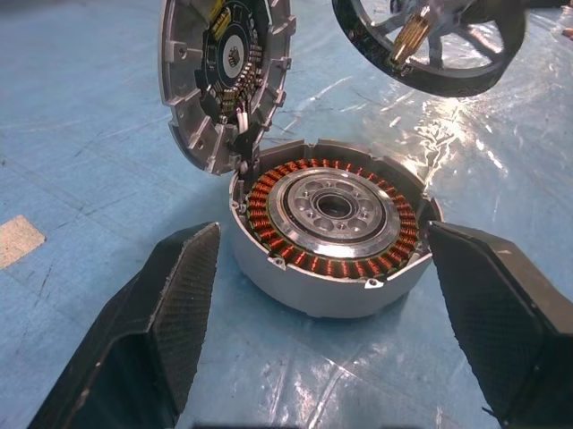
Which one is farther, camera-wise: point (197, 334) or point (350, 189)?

point (350, 189)

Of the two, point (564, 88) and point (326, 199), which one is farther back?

point (564, 88)

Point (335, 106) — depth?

11.4 in

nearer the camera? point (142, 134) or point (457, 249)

point (457, 249)

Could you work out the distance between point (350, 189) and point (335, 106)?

5.8 in

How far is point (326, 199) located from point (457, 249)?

3.1 in

